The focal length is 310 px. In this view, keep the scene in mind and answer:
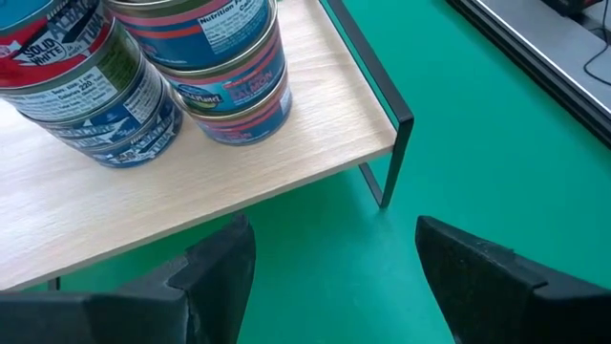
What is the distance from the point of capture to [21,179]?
0.831 feet

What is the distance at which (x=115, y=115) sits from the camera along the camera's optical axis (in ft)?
0.658

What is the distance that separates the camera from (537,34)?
1620 millimetres

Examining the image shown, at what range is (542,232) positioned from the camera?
13.04 inches

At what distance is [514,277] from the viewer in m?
0.063

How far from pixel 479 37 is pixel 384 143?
0.355m

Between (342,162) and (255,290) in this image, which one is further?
(255,290)

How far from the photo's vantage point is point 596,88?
143.6 centimetres

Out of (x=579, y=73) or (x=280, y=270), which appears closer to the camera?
(x=280, y=270)

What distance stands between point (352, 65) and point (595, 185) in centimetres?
31.5

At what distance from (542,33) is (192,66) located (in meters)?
2.058

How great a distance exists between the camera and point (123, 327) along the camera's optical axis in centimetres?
4.2

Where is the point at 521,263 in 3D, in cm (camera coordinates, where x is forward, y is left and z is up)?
(6.9, -4.8, -2.0)

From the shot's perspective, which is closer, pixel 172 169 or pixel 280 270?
pixel 172 169

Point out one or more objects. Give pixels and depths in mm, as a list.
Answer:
- shelf [315, 124]: 248 mm

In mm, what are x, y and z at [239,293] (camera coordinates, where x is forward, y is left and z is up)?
(87, 20, -34)

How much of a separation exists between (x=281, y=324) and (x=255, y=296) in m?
0.041

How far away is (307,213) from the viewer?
0.376 meters
